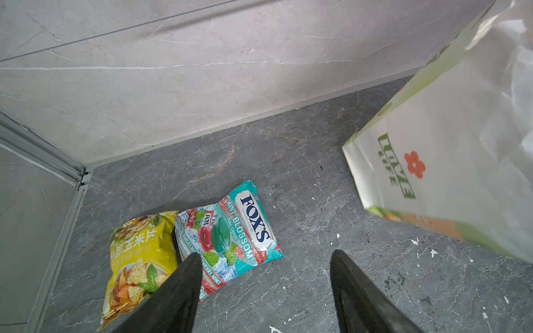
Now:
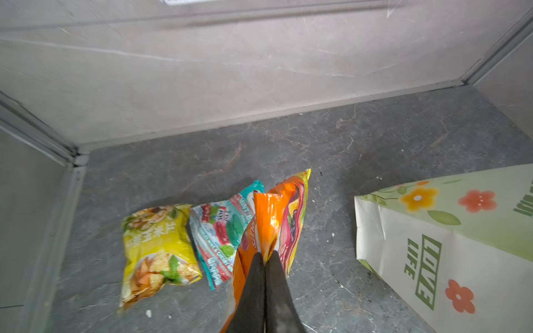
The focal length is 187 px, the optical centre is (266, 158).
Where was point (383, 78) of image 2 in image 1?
[387, 58]
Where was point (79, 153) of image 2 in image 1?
[86, 172]
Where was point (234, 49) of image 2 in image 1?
[213, 48]
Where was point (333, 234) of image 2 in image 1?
[338, 235]
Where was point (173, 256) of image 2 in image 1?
[151, 266]
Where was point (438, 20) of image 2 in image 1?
out of view
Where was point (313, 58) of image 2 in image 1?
[300, 46]
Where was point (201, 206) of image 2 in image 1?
[186, 212]
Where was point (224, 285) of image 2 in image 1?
[212, 299]
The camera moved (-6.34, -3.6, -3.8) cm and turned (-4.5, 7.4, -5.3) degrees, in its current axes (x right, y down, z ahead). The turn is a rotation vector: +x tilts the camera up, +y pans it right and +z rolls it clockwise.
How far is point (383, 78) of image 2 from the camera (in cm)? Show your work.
Same point in image 1: (387, 58)
Lens distortion: small, but non-square pixels can throw off triangulation
Depth by eye ≈ 52.3 cm
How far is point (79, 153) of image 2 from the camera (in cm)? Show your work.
Same point in image 1: (86, 172)
Lens distortion: small
With the camera's turn undone = (86, 172) rotated by (4.5, -7.4, 5.3) degrees = (32, 138)
Parallax in x = 32 - 79 = -47 px
Pixels from centre = 32 - 266 = -234 px
Depth = (focal length × move right - pixels from centre × move ahead) / parallax = (187 × (-6.34) - (-234) × (-3.8)) / (-47) = (-1185.58 - 889.2) / (-47) = -2074.78 / (-47) = 44.1 cm
